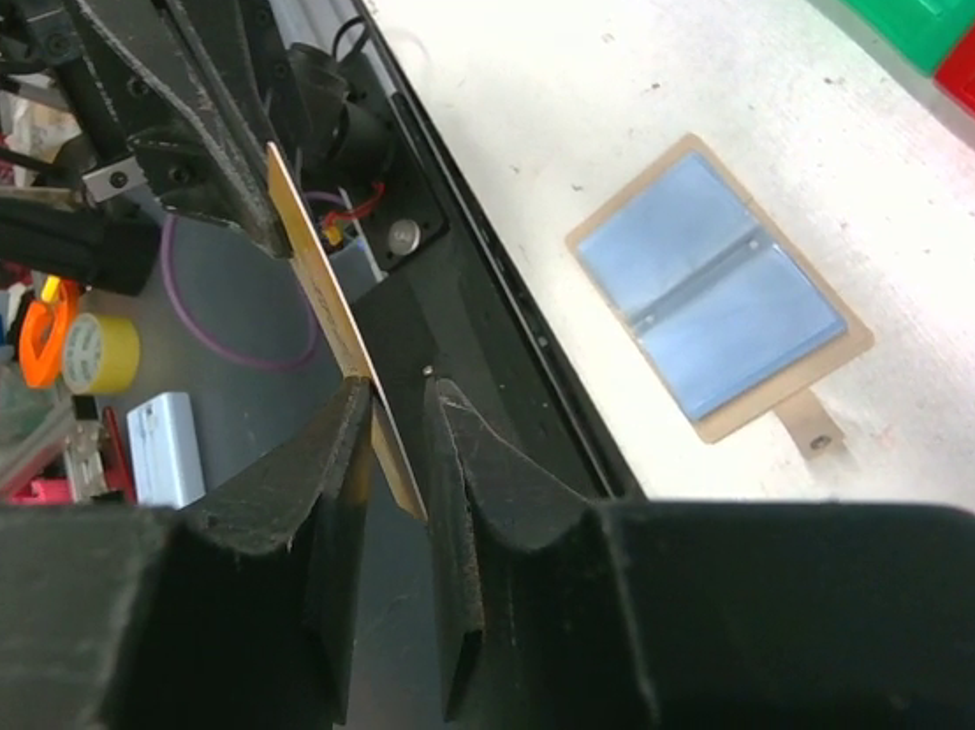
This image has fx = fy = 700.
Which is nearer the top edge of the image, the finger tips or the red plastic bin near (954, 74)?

The red plastic bin near (954, 74)

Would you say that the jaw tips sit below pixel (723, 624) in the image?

No

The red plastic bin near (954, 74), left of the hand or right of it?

Right

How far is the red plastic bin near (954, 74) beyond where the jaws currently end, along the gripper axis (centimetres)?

20.5 cm

